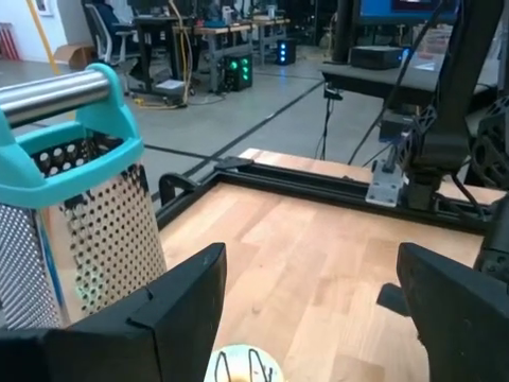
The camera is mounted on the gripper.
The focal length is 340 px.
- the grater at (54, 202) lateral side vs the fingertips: left
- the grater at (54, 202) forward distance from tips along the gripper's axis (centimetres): 11
